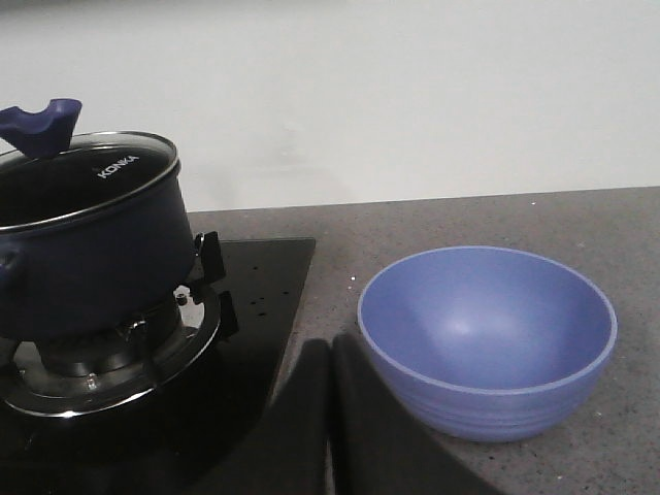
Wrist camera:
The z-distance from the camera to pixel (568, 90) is 58 centimeters.
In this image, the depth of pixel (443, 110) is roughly 60 centimeters.
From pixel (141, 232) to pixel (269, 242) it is 24 centimeters.
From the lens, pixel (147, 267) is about 35 centimeters away.
